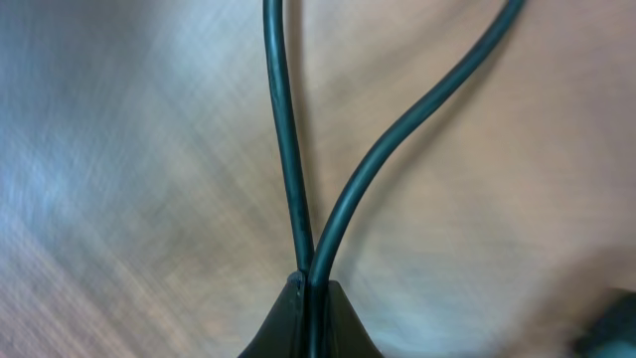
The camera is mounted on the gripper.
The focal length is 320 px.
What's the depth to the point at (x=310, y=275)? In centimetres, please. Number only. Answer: 9.6
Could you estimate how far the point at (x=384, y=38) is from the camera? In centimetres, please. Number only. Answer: 11.3
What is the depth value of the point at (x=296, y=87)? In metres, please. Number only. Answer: 0.113
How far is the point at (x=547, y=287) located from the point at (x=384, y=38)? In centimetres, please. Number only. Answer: 11.4
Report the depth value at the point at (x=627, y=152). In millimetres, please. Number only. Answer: 121
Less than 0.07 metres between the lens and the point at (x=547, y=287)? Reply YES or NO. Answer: NO
